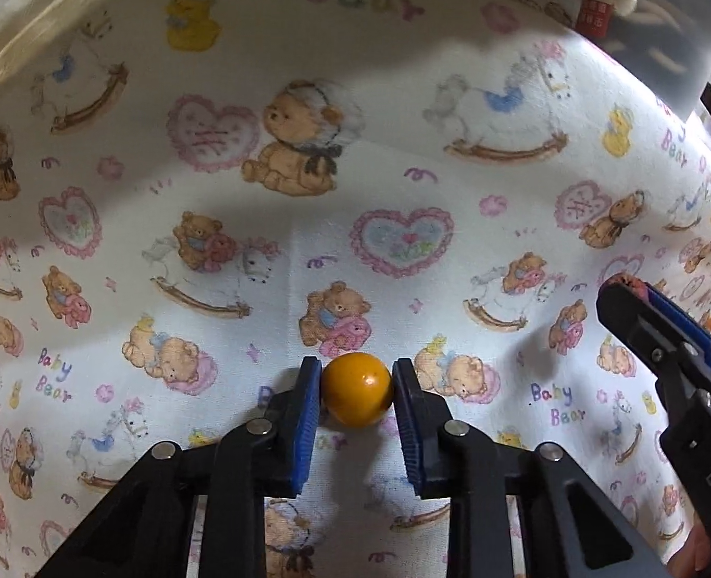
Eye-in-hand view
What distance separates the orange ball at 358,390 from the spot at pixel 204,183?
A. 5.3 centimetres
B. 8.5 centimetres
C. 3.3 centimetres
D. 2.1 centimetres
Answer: B. 8.5 centimetres
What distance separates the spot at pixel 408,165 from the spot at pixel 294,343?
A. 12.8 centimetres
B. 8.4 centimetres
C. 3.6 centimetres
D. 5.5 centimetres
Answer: B. 8.4 centimetres
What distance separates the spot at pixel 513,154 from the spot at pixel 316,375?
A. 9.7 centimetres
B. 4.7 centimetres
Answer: A. 9.7 centimetres
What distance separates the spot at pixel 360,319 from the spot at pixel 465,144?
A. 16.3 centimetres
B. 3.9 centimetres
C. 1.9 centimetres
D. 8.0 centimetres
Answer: D. 8.0 centimetres
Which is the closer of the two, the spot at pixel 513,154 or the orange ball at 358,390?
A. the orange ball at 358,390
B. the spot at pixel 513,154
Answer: B. the spot at pixel 513,154
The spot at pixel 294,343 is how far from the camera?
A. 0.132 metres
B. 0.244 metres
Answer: A. 0.132 metres
